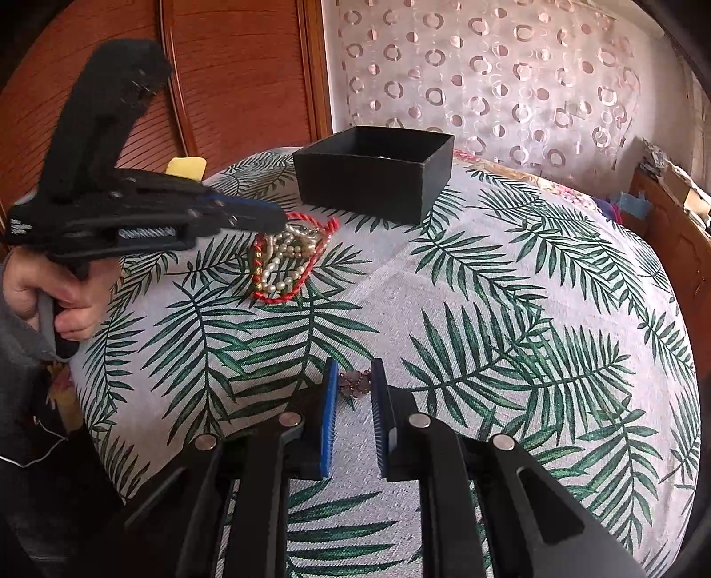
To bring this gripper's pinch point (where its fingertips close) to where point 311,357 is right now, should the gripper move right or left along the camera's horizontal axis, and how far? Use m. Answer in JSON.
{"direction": "left", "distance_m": 0.024}

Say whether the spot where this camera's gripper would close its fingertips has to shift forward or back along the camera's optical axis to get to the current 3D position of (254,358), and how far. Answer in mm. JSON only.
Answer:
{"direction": "forward", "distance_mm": 19}

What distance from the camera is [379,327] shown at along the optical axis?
6.18 inches

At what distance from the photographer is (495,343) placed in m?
0.141

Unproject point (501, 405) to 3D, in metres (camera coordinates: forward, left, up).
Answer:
(0.116, -0.074, -0.053)

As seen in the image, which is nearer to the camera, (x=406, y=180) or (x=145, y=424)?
(x=145, y=424)

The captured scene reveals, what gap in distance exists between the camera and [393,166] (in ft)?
0.640

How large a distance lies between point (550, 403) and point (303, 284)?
17.2cm

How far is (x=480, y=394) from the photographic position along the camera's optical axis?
0.122 meters

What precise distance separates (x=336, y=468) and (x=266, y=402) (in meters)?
0.049

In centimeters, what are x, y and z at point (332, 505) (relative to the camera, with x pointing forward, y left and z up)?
(9.3, 1.0, -8.8)

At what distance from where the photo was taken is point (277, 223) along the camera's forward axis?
6.63 inches

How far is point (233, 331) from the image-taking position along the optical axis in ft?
0.534

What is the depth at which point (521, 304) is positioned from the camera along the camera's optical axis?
0.159 meters

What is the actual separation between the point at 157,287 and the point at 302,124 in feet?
4.219

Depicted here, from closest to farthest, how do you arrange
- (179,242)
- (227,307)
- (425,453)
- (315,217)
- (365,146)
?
1. (425,453)
2. (179,242)
3. (227,307)
4. (315,217)
5. (365,146)

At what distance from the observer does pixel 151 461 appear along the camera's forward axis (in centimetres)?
10.0

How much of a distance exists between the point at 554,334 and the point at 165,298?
293mm

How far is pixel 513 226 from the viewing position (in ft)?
0.729

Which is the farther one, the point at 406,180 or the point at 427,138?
the point at 427,138

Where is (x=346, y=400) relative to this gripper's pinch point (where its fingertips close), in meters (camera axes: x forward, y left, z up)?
(-0.001, 0.005, -0.013)

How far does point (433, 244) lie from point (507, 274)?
0.063 m

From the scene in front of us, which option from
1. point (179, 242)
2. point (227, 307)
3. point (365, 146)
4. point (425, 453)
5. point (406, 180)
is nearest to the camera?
point (425, 453)

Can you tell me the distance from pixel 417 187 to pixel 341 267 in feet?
0.288

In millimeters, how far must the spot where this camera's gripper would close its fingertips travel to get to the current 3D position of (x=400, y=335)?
37

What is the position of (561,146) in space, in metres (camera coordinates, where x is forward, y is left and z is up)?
(1.278, -1.456, 1.084)
